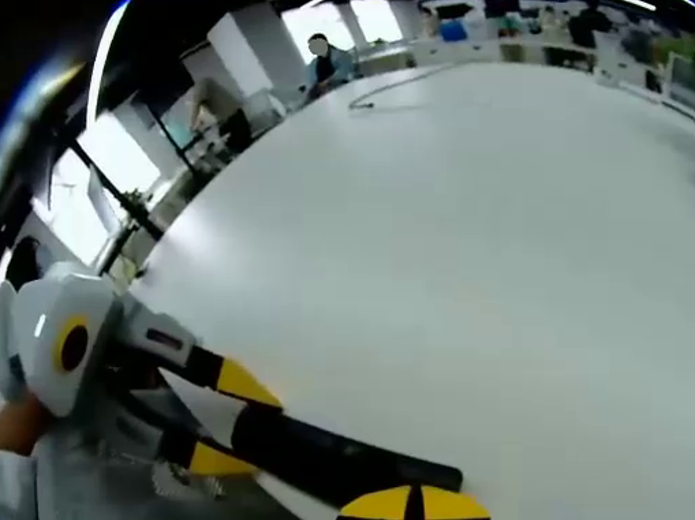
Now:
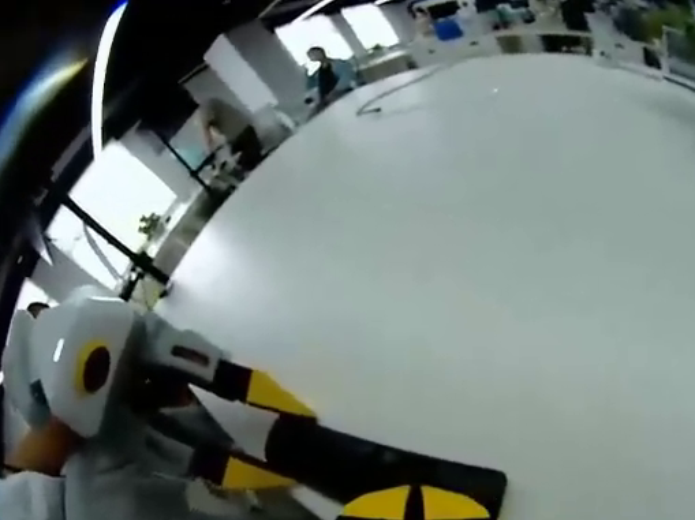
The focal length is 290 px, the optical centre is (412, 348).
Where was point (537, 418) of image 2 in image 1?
[498, 419]
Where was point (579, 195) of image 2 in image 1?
[559, 208]
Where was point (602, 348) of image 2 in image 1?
[567, 357]
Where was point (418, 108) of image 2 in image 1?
[411, 107]
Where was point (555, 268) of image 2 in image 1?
[527, 276]
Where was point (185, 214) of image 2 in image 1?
[167, 193]
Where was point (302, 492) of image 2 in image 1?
[267, 480]
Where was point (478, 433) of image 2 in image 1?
[440, 430]
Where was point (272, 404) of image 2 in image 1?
[241, 393]
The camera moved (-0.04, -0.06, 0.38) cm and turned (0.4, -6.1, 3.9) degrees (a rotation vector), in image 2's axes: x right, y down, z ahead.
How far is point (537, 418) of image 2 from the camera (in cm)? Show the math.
Same point in image 1: (498, 419)
Lens distortion: too large to triangulate
Depth by eye: about 13.1 cm
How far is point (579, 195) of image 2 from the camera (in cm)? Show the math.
Same point in image 1: (559, 208)
Lens distortion: too large to triangulate
Depth by eye: about 17.7 cm
